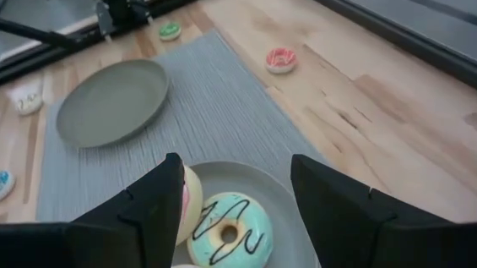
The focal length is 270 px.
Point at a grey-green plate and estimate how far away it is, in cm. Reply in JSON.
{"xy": [108, 108], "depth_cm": 46.1}
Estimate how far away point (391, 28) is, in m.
0.408
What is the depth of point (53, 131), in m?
0.466
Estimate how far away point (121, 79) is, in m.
0.496
